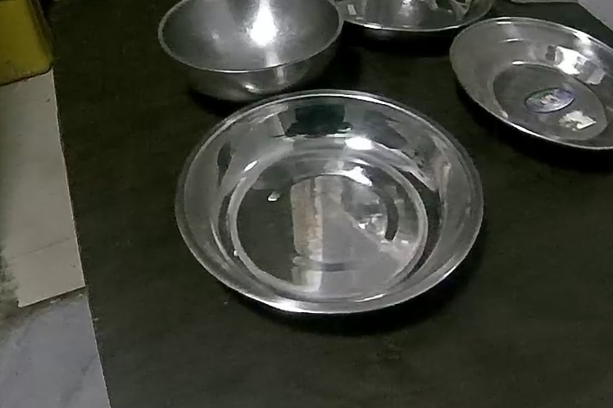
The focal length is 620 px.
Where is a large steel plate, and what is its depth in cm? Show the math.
Position in the image: (329, 200)
Endpoints: (174, 203), (483, 203)
Size in pixels = 483 - 174 = 309 px
Real size ≈ 16.3 cm
Depth = focal length × real size / size in pixels = 620 × 16.3 / 309 = 32.7 cm
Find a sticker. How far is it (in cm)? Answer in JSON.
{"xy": [551, 97], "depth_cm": 41.1}
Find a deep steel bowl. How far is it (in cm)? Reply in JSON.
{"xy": [250, 47], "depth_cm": 44.1}
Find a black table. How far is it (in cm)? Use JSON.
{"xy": [341, 391], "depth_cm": 28.3}
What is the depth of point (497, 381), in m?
0.278
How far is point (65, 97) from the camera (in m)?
0.433
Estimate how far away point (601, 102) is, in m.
0.405
